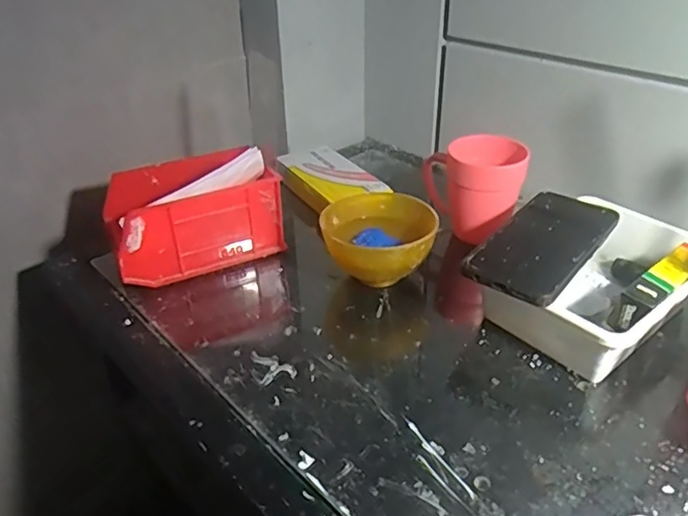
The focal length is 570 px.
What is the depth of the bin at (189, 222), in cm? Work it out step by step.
Edges: (105, 228), (281, 189)
Real span: about 18.5 cm
Span in pixels = sqrt((281 - 105)^2 + (228 - 189)^2) = 180 px
Depth = focal length * real span / span in pixels = 570 * 18.5 / 180 = 58.6 cm
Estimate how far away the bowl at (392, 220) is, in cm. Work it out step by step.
Edges: (318, 224), (439, 224)
Real span: about 12.0 cm
Span in pixels = 439 - 318 = 121 px
Depth = focal length * real span / span in pixels = 570 * 12.0 / 121 = 56.5 cm
